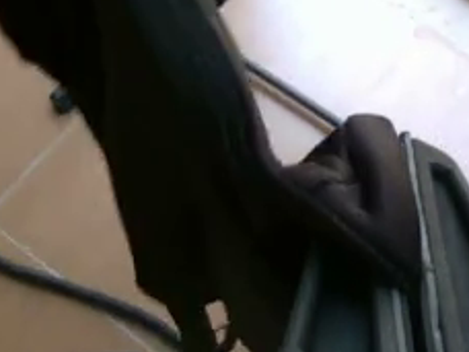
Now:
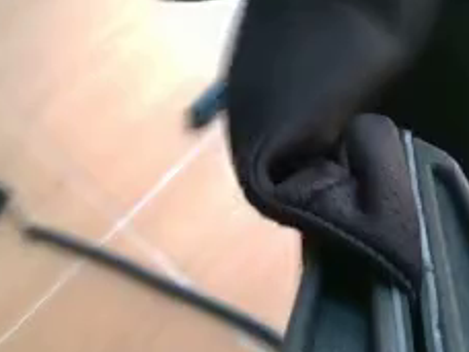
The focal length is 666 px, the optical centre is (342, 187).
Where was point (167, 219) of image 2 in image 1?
[32, 211]
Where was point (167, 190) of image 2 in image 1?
[31, 181]
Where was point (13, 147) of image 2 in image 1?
out of view
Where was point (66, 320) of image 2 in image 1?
out of view
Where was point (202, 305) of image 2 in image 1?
[75, 296]
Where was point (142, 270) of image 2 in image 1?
[9, 265]
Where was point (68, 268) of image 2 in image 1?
out of view
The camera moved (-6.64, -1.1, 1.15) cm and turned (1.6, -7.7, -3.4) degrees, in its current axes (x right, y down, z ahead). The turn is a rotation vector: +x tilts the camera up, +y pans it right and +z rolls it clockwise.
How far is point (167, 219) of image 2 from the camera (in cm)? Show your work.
Same point in image 1: (32, 211)
Lens distortion: small
Without the rotation = (32, 211) rotated by (-1.6, 7.7, 3.4) degrees = (133, 213)
Disparity in x = 133 - 167 = -34 px
Pixels from centre = 133 - 342 = -209 px
Depth = (focal length · move right - pixels from centre · move ahead) / disparity = (666 · (-6.64) - (-209) · 1.15) / (-34) = (-4422.24 - (-240.35)) / (-34) = -4181.89 / (-34) = 123.0 cm
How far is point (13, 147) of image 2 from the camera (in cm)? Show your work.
Same point in image 1: out of view, so can't triangulate
Depth by eye ≈ 126.7 cm
